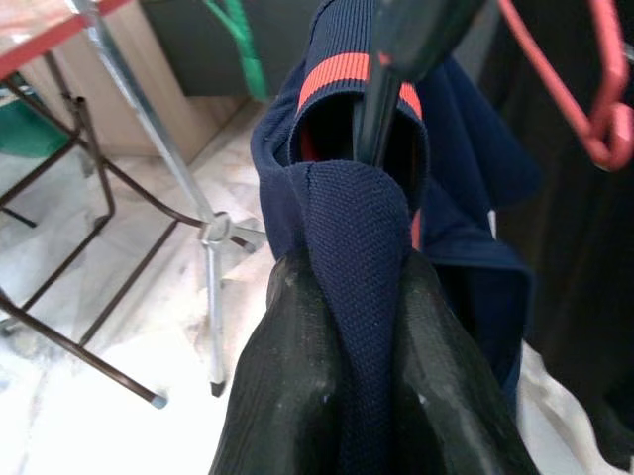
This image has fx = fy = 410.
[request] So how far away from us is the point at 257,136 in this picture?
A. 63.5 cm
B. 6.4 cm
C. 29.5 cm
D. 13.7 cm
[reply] D.
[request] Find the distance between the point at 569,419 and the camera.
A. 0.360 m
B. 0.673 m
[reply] B.
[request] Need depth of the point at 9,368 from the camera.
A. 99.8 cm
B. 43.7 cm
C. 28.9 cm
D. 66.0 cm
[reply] A.
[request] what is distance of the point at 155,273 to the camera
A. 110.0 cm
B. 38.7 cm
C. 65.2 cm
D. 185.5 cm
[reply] A.
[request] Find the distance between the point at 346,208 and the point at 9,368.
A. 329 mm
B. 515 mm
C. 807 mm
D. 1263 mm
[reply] D.
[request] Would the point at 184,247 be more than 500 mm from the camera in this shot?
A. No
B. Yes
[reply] B.
